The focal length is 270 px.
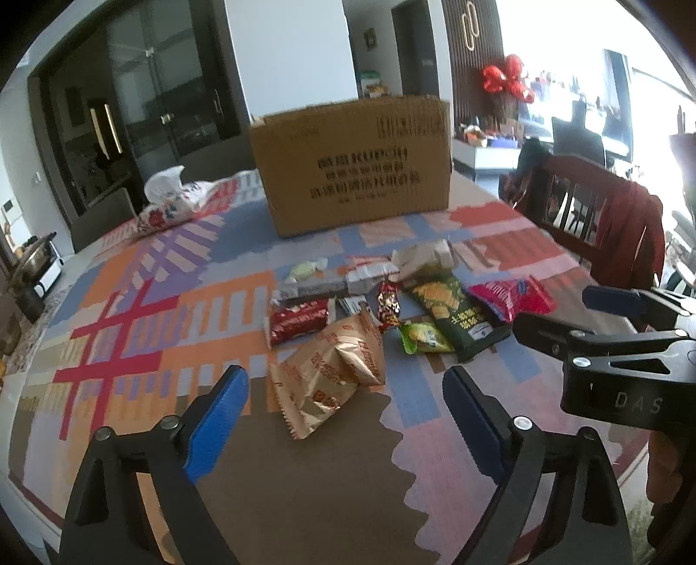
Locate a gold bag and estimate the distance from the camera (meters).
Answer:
[329,373], 0.151 meters

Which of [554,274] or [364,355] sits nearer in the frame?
[364,355]

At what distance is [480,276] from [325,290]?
5.87 inches

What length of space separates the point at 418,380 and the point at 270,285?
17.4 cm

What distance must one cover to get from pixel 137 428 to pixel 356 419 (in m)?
0.19

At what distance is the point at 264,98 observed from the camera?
1.07m

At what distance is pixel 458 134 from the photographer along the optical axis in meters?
1.99

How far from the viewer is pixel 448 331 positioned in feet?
0.61

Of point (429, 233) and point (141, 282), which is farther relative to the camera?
point (141, 282)

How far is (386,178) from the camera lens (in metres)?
0.29

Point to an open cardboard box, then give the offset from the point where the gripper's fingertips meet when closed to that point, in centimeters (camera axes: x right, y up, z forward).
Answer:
(357, 165), offset (1.5, 18.2, 14.6)

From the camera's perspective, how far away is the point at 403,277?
235 mm

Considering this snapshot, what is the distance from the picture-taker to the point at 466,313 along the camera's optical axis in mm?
194

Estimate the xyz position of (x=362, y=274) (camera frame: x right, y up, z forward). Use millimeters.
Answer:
(16, 18, 228)

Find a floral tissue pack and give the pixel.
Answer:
(175, 201)

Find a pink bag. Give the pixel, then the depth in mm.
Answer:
[508, 298], 176 mm

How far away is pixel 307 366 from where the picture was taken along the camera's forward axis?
0.16 metres

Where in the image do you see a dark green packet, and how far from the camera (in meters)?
(453, 309), 0.198 meters

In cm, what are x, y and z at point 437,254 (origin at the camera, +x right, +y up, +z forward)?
(8.2, 3.6, 22.5)

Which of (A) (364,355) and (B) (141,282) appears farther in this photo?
(B) (141,282)

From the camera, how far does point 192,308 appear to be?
0.867 feet

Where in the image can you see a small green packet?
[423,337]

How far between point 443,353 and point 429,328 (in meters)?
0.02
